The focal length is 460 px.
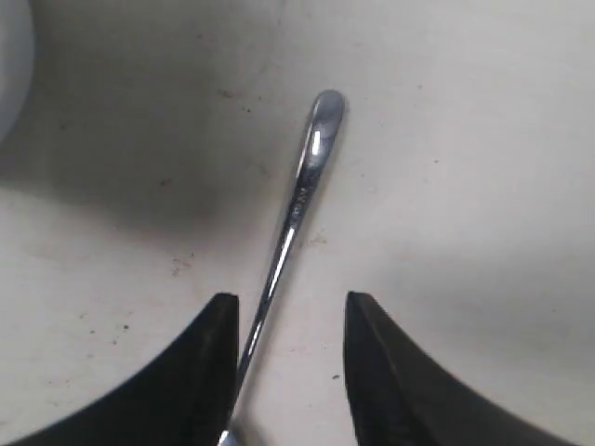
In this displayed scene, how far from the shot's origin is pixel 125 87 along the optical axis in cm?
15.3

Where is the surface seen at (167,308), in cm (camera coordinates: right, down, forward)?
(-5.0, 4.1, 17.8)

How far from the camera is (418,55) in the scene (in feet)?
0.528

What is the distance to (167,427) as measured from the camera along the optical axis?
0.203 feet

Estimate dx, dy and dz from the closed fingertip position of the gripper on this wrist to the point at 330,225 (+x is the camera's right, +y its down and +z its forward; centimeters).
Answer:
(1.4, -2.4, 5.6)

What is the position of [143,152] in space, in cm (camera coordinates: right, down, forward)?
(-5.3, -1.8, 16.0)

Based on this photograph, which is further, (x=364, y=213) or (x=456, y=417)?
(x=364, y=213)

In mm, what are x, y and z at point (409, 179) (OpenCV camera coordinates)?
(43, -9, 174)

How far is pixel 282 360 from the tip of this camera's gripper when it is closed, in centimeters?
7.9

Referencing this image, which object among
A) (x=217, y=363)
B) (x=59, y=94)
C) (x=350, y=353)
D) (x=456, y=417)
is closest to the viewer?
(x=456, y=417)

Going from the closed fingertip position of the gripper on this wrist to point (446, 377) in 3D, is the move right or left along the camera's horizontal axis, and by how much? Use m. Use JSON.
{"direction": "right", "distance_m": 0.026}

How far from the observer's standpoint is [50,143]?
15.5 cm

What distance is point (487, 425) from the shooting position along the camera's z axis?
64mm

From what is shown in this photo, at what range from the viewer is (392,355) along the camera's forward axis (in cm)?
8.5

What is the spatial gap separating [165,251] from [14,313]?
60 millimetres

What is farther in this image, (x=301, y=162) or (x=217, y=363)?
(x=301, y=162)

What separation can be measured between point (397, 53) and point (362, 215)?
6.0 cm

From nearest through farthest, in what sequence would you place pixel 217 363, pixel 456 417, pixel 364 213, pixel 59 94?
1. pixel 456 417
2. pixel 217 363
3. pixel 59 94
4. pixel 364 213

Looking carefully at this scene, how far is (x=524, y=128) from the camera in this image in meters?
0.173

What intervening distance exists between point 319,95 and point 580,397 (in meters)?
0.190

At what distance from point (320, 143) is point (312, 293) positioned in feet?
0.199

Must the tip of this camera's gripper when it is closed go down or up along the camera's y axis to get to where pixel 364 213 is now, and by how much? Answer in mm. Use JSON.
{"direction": "up", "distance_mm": 28}

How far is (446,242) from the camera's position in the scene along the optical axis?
7.24 inches

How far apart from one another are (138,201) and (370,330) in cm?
10.4

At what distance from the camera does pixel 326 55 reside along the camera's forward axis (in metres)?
0.157

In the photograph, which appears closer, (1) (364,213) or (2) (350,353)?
(2) (350,353)
